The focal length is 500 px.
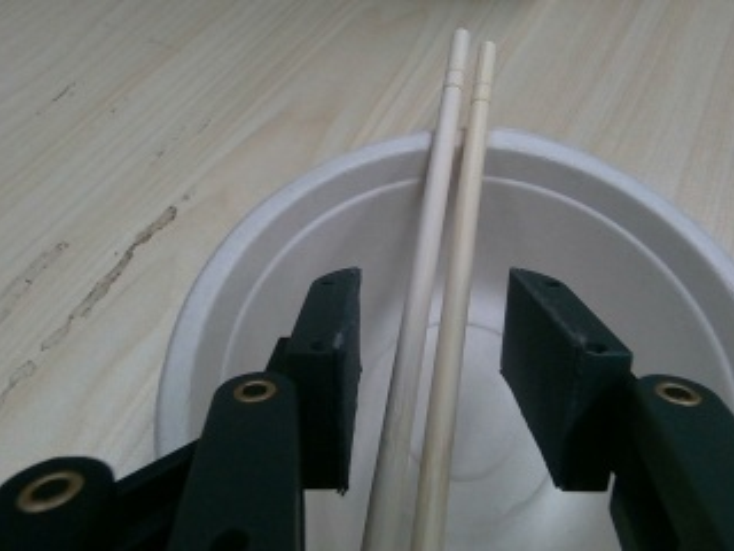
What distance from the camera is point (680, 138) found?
0.188m

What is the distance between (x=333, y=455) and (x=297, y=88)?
0.563 ft

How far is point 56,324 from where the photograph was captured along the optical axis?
0.160 meters

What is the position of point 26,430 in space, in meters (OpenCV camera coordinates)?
(-0.097, 0.044, 0.144)

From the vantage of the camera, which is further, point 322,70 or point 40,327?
point 322,70

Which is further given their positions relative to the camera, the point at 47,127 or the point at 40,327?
the point at 47,127

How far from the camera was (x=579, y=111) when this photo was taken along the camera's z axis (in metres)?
0.197

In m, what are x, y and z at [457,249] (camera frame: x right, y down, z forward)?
(0.017, -0.005, 0.092)

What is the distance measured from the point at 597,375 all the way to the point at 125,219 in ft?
0.542

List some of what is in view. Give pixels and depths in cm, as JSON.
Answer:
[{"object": "white bowl", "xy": [636, 230], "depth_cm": 12.4}]

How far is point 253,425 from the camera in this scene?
6.2cm

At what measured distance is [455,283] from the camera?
88 mm

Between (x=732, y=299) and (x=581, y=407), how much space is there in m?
0.066

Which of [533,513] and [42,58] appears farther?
[42,58]

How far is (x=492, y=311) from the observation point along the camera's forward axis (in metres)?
0.154

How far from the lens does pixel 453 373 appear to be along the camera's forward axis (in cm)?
8.0

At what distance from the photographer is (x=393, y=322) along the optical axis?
0.494 feet

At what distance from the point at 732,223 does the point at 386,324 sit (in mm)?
129
